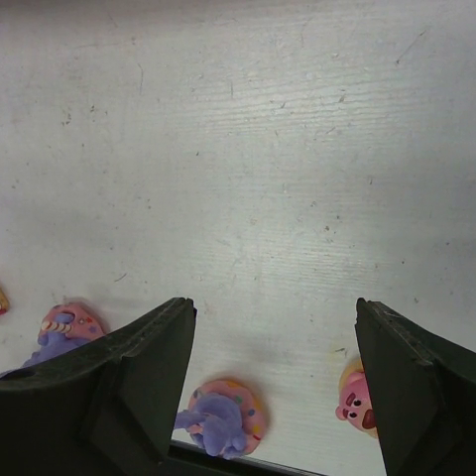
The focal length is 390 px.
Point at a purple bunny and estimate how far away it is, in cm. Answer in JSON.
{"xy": [221, 436], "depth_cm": 22.5}
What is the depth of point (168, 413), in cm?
11.7
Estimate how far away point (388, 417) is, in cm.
11.1
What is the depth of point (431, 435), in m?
0.081
